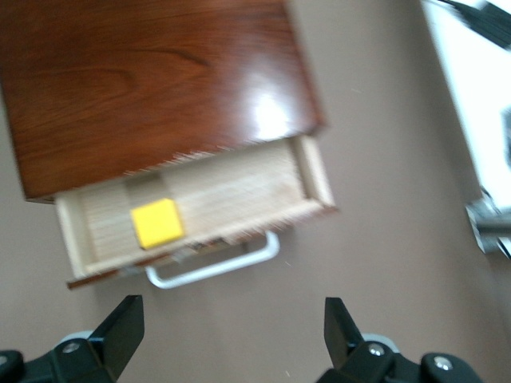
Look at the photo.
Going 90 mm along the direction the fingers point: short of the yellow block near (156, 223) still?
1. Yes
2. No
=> 1. Yes
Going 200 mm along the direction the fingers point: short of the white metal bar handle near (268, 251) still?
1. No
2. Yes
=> 2. Yes
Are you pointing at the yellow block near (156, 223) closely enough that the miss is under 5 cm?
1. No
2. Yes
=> 1. No
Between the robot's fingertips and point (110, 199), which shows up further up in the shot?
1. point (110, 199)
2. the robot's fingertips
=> 1. point (110, 199)
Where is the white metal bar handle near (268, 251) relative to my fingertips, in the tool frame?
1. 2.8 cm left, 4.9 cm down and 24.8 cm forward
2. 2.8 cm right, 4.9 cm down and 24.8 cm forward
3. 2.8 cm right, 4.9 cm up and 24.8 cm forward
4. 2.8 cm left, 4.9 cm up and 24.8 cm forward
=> 2. 2.8 cm right, 4.9 cm down and 24.8 cm forward
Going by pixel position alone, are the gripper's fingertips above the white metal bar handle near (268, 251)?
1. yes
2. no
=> 2. no
